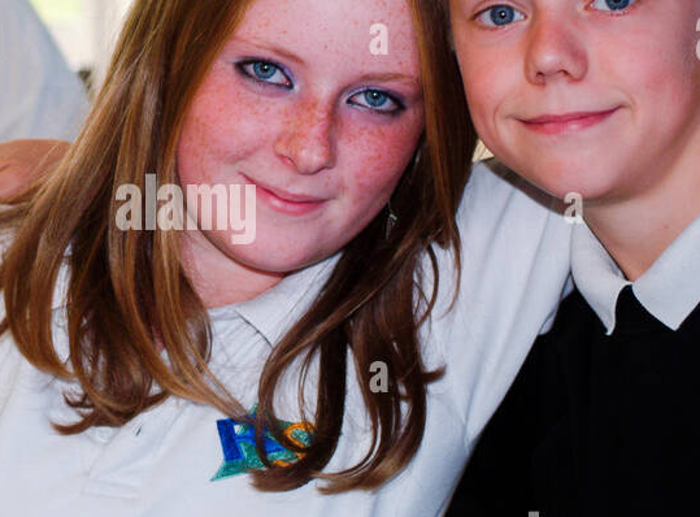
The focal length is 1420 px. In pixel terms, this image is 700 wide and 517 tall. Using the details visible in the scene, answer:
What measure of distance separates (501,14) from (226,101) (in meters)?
0.17

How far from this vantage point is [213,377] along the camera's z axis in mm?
854

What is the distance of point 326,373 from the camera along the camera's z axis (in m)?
0.85

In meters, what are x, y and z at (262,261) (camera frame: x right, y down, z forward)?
(-0.05, 0.00, 0.85)

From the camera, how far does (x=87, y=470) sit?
812 millimetres

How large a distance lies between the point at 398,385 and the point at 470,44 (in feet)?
0.67

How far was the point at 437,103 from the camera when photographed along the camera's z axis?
2.73 feet

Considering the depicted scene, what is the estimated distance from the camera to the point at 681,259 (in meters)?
0.81

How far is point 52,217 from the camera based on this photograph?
889 mm

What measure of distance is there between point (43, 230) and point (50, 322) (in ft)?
0.21

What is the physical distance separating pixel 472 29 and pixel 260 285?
0.78ft

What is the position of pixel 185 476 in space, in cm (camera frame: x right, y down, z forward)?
(-9, 13, 81)

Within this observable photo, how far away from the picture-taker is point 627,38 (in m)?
0.77

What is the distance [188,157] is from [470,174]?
188mm

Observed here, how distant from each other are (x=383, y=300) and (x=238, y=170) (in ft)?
0.39

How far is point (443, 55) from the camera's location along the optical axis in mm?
828

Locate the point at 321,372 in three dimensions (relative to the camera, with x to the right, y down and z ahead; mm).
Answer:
(-18, 68, 857)

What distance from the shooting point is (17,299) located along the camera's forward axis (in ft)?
2.82

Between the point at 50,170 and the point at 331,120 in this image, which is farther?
the point at 50,170
